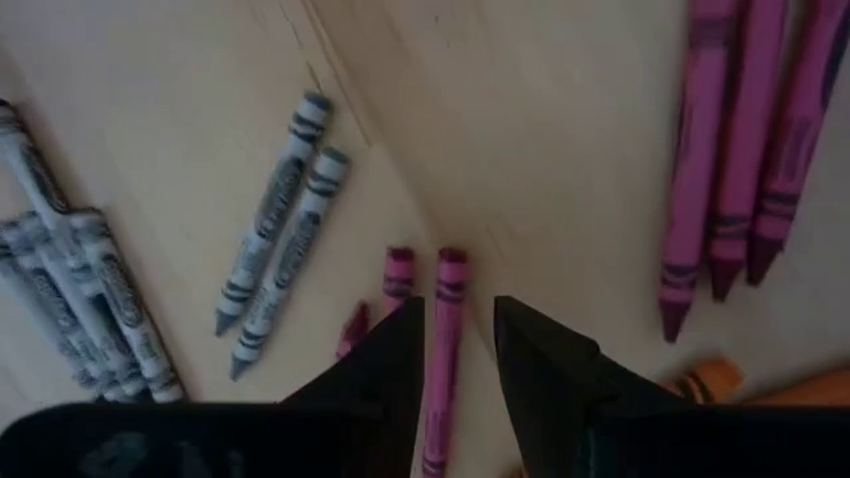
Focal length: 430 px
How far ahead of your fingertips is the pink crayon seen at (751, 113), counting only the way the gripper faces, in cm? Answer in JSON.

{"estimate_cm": 1.2}

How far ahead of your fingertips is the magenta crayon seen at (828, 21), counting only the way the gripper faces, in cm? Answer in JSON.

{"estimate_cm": 1.3}

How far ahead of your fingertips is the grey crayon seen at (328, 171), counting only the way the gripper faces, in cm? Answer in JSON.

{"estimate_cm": 3.3}

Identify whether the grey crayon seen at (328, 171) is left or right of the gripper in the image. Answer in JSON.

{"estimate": "left"}

